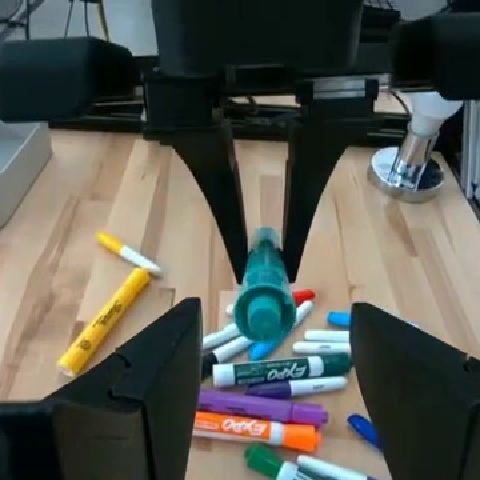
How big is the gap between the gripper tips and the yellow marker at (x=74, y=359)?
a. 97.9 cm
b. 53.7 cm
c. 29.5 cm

c. 29.5 cm

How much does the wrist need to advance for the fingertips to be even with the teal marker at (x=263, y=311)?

1.4 cm

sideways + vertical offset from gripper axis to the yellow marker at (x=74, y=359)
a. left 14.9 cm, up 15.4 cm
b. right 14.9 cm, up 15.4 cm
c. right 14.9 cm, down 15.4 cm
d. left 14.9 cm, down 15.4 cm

d. left 14.9 cm, down 15.4 cm

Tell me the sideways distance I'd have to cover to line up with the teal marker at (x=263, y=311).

left 0.4 cm

